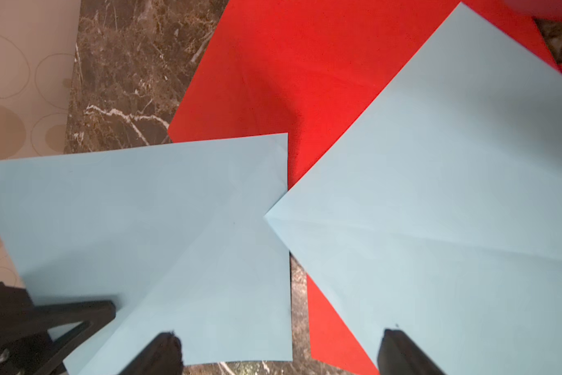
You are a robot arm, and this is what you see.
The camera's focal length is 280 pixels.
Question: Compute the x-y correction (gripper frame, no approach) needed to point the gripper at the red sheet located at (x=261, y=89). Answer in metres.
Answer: Left: 0.019 metres and up: 0.050 metres.

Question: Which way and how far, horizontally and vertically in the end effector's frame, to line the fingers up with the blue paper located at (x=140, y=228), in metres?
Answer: Left: 0.098 metres and down: 0.020 metres.

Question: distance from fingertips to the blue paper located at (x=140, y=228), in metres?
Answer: 0.139 metres.

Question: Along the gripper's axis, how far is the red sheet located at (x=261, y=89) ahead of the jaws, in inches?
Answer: 8.0 inches.

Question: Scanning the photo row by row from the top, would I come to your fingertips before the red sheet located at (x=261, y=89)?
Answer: No.

